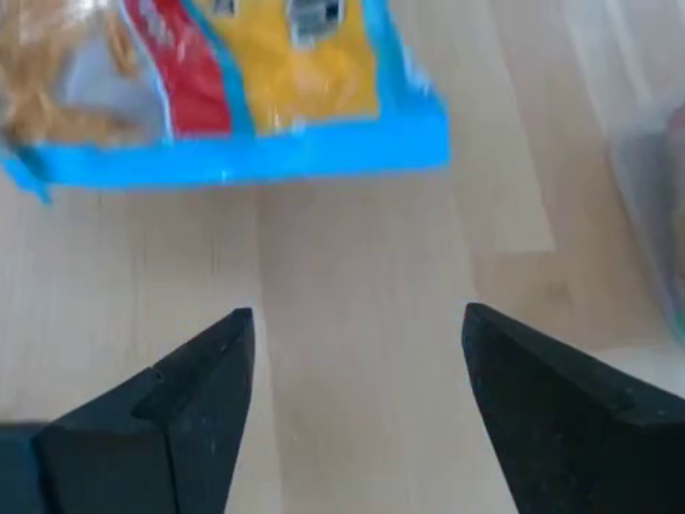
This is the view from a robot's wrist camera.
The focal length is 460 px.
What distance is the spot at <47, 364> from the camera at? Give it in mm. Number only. 145
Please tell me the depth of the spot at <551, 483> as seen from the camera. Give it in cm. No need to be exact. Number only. 8
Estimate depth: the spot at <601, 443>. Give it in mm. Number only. 65
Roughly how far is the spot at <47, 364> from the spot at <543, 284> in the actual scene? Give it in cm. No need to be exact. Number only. 20
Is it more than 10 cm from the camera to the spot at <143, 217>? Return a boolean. True
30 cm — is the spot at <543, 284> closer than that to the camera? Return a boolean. True
